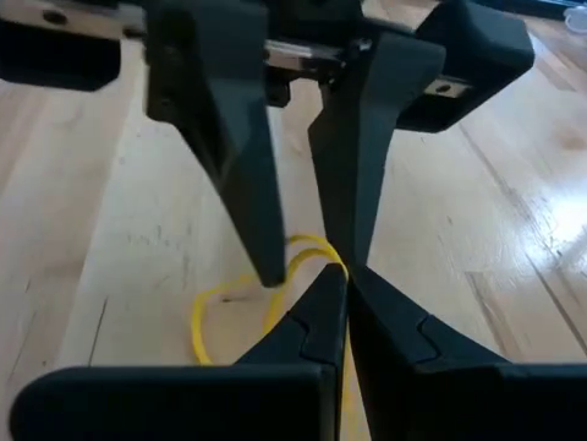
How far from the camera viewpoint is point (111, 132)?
0.767 ft

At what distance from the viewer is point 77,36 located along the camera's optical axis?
0.13 m

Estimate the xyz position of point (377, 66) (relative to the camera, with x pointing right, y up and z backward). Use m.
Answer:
(0.028, 0.050, -0.130)

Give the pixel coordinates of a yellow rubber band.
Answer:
(232, 305)

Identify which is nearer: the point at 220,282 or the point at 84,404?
the point at 84,404

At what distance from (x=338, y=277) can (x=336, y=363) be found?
38mm

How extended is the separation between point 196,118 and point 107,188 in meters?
0.10

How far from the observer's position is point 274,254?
0.389 feet

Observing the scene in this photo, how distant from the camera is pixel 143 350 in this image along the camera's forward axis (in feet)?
0.50

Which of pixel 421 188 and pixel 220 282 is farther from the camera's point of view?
pixel 421 188

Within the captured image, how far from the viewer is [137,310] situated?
163 millimetres

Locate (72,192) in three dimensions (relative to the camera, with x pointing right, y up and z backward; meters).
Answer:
(-0.106, 0.013, -0.200)

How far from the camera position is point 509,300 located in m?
0.19

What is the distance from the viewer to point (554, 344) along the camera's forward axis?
0.18m

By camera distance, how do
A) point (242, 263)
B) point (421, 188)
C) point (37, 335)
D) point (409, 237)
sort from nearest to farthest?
1. point (37, 335)
2. point (242, 263)
3. point (409, 237)
4. point (421, 188)

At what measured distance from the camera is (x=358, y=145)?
5.05 inches

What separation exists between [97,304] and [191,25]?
0.11m

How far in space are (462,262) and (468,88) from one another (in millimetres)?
91
